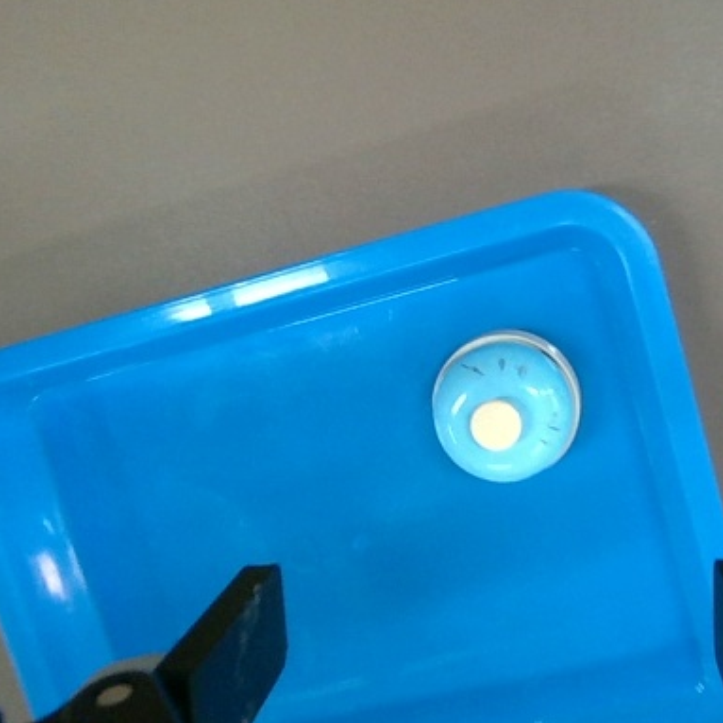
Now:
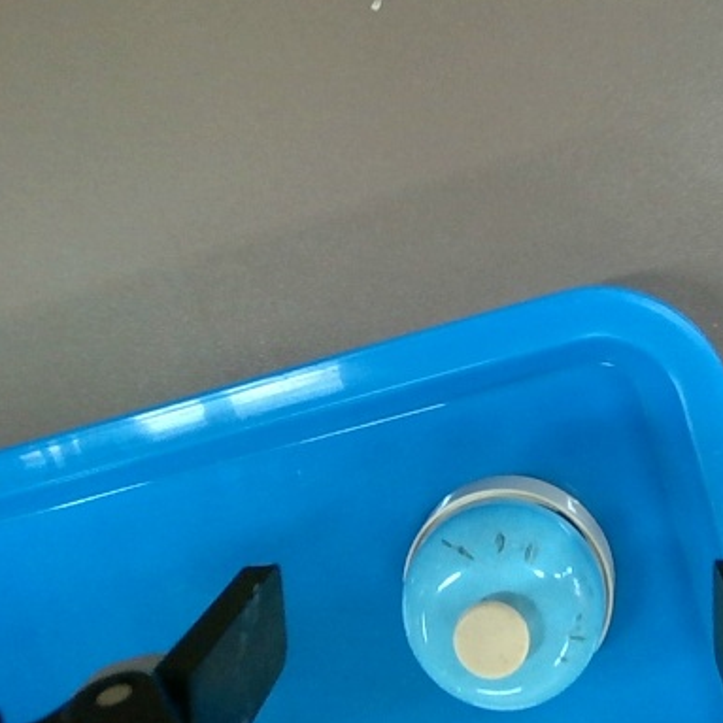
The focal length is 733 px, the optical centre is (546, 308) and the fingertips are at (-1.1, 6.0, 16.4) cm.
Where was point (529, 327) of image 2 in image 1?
[522, 218]
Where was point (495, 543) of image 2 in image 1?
[498, 365]
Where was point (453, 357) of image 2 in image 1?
[469, 239]
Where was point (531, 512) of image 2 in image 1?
[523, 348]
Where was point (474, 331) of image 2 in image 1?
[483, 220]
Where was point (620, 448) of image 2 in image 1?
[585, 310]
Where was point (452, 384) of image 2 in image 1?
[465, 261]
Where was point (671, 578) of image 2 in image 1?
[620, 402]
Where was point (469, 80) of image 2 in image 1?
[478, 43]
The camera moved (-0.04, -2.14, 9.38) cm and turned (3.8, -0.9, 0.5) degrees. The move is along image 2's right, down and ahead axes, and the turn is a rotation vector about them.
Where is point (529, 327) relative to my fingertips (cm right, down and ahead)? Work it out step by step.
In image 1: (522, 218)
Lens distortion: small
Corrected for the turn = (522, 218) rotated by (-3.8, 0.9, -0.5) degrees = (533, 267)
Shift in y = 267 − 327 = -60 px
Pixels from centre = 267 − 308 = -41 px
Depth = (focal length × move down − pixels from centre × move ahead) ÷ shift = (733 × (-2.14) − (-41) × 9.38) ÷ (-60) = (-1568.62 − (-384.58)) ÷ (-60) = -1184.04 ÷ (-60) = 19.7 cm
Right of the camera = (x − centre x) × depth ÷ focal length = (529 − 546) × 19.7 ÷ 733 = -0.5 cm
Down from the camera = (y − centre y) × depth ÷ focal length = (327 − 308) × 19.7 ÷ 733 = 0.5 cm
From the fingertips = (right, down, depth) − fingertips = (-0.5, 0.5, 19.7) − (-1.1, 6.0, 16.4) = (0.6, -5.5, 3.3) cm
Would closing now pinch that exact spot? no
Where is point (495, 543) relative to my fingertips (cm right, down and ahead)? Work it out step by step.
In image 1: (498, 365)
Lens distortion: small
Corrected for the turn = (498, 365) rotated by (-3.8, 0.9, -0.5) degrees = (510, 415)
Shift in y = 415 − 543 = -128 px
Pixels from centre = 415 − 308 = 107 px
Depth = (focal length × move down − pixels from centre × move ahead) ÷ shift = (733 × (-2.14) − 107 × 9.38) ÷ (-128) = (-1568.62 − 1003.66) ÷ (-128) = -2572.28 ÷ (-128) = 20.1 cm
Right of the camera = (x − centre x) × depth ÷ focal length = (495 − 546) × 20.1 ÷ 733 = -1.4 cm
Down from the camera = (y − centre y) × depth ÷ focal length = (543 − 308) × 20.1 ÷ 733 = 6.4 cm
From the fingertips = (right, down, depth) − fingertips = (-1.4, 6.4, 20.1) − (-1.1, 6.0, 16.4) = (-0.3, 0.4, 3.7) cm
Would closing now pinch that exact spot? no
